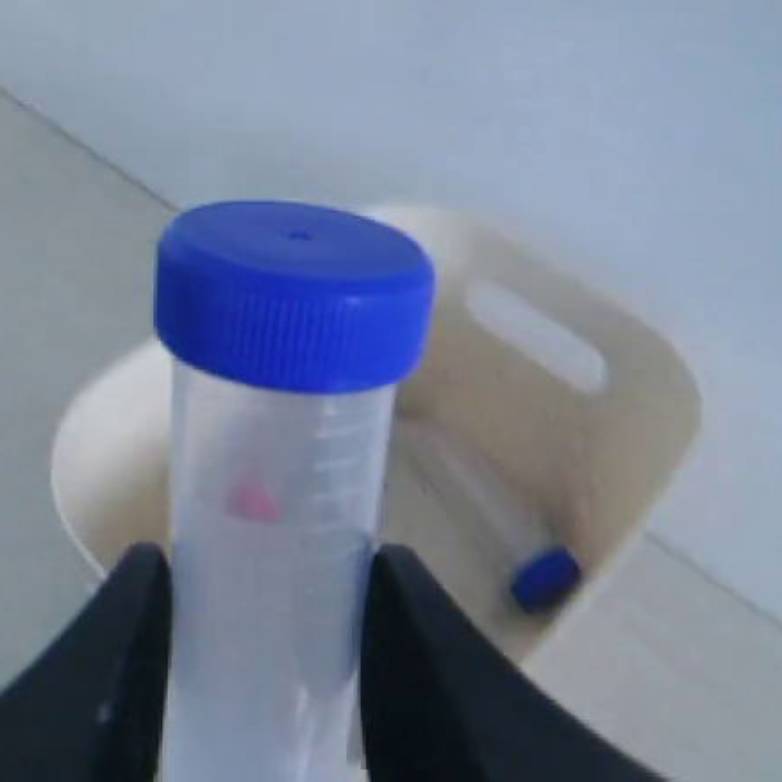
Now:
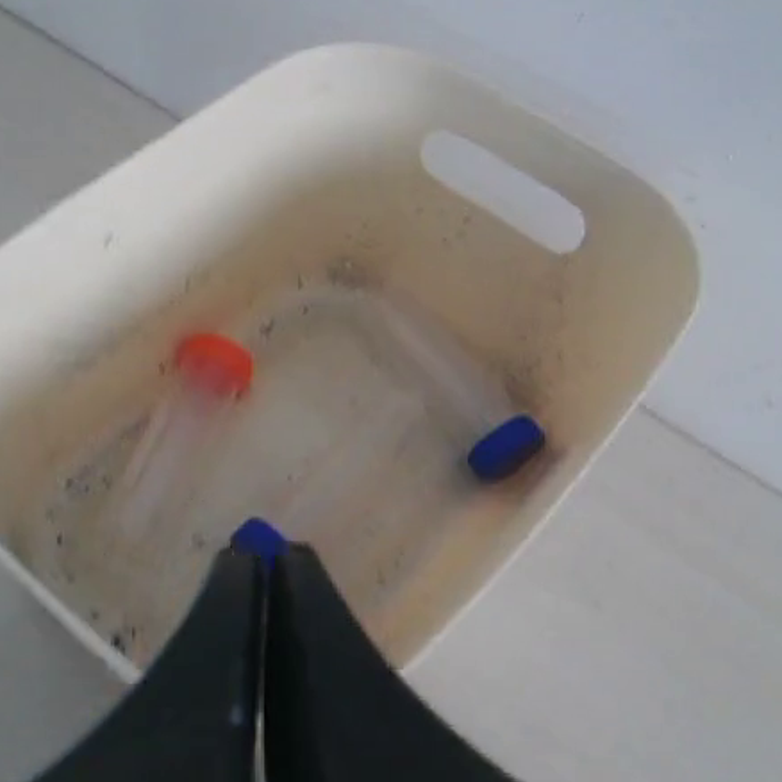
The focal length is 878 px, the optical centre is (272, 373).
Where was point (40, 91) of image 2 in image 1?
[139, 248]
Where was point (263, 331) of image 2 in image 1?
hidden
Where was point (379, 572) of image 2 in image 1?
hidden
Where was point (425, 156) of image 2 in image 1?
[470, 307]
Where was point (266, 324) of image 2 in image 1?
hidden
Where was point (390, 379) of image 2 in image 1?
[436, 502]
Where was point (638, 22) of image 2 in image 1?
[645, 206]
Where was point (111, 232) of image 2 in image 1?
hidden
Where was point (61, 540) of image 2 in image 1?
hidden
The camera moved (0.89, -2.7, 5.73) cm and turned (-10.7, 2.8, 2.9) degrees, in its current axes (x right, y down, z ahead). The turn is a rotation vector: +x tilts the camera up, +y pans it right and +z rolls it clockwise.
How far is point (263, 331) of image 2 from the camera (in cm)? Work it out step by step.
Match in image 1: hidden, so can't triangulate
Depth ≈ 43.0 cm
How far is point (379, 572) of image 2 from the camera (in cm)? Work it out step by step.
Match in image 1: hidden, so can't triangulate
Depth ≈ 37.2 cm
